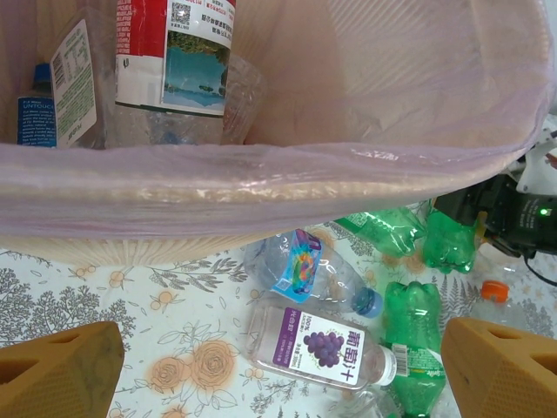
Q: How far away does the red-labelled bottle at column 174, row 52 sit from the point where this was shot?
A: Approx. 16.1 centimeters
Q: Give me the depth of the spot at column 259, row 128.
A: Approx. 30.6 centimeters
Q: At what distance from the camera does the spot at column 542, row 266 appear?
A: Approx. 56.4 centimeters
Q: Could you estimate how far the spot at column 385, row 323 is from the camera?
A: Approx. 39.6 centimeters
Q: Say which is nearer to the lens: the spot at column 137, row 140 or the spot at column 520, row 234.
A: The spot at column 137, row 140
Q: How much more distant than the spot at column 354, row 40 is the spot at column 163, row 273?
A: Approx. 13.3 centimeters
